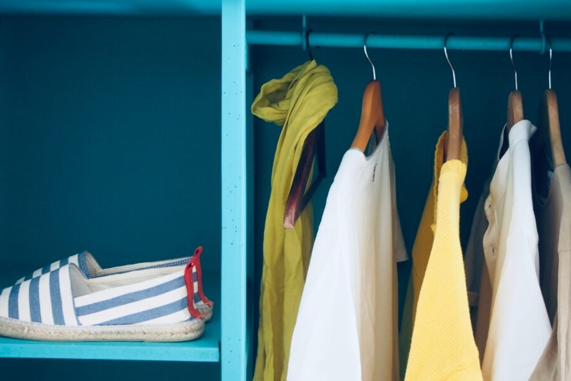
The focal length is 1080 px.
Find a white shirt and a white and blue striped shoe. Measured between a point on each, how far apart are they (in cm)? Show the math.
White shirt: pixel (513, 265), depth ≈ 115.9 cm
White and blue striped shoe: pixel (96, 307), depth ≈ 126.4 cm
Offset in the image plane ≈ 47.0 cm
Depth offset = 126.4 − 115.9 = 10.5 cm
Straight-line distance = √(offset in the image plane² + depth offset²) = √(47.0² + 10.5²) = 48.2 cm
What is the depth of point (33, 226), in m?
1.550
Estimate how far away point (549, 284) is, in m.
1.252
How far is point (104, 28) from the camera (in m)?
1.523
